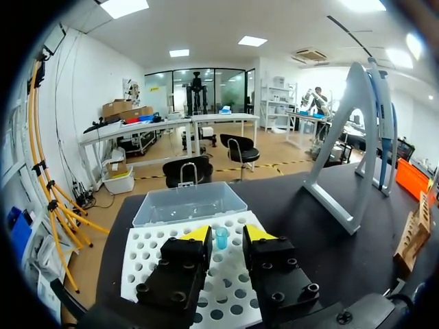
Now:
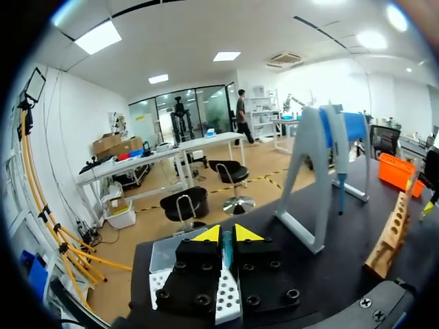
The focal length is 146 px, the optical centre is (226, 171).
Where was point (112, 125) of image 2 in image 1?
[125, 92]
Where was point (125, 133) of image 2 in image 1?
[137, 102]
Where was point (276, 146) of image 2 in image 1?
[287, 139]
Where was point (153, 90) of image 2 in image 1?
[172, 63]
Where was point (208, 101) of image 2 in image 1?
[225, 85]
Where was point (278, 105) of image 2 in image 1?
[295, 100]
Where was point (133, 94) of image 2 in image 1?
[151, 65]
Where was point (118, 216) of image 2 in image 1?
[116, 180]
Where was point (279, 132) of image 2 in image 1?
[292, 126]
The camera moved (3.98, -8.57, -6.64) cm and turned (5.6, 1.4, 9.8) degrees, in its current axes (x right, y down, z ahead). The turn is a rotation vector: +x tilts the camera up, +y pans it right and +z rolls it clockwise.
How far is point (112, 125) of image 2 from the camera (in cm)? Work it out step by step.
In image 1: (125, 92)
Lens distortion: too large to triangulate
Depth by eye ≈ 286.3 cm
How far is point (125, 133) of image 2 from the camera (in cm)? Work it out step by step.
In image 1: (137, 102)
Lens distortion: too large to triangulate
Depth by eye ≈ 369.9 cm
